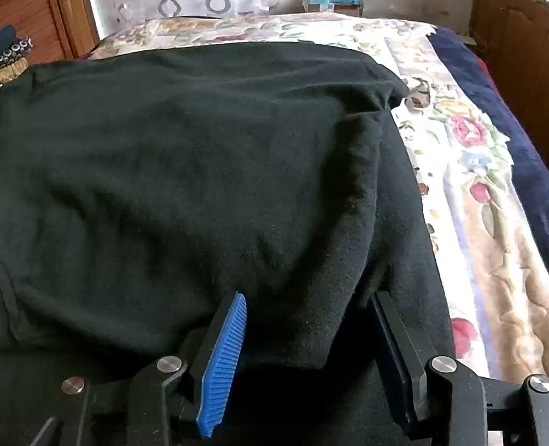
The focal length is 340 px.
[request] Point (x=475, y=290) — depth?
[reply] The scene depth at point (x=475, y=290) is 43.3 cm.
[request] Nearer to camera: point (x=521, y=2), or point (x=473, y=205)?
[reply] Between point (x=473, y=205) and point (x=521, y=2), the nearer to the camera turns out to be point (x=473, y=205).
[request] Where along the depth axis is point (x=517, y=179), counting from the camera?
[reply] The range from the camera to point (x=517, y=179) is 56.2 cm.
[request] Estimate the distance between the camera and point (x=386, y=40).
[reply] The distance from the camera to point (x=386, y=40) comes out to 111.5 cm.
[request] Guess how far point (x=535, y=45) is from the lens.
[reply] The depth of point (x=535, y=45) is 102.2 cm.
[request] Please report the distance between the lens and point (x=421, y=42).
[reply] Looking through the camera, point (x=421, y=42) is about 109.8 cm away.
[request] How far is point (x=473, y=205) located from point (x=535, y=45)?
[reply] A string stretched from point (x=473, y=205) to point (x=535, y=45) would measure 118.6 cm.
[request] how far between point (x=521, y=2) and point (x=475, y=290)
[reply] The estimated distance from point (x=475, y=290) to point (x=521, y=2) is 153.5 cm.
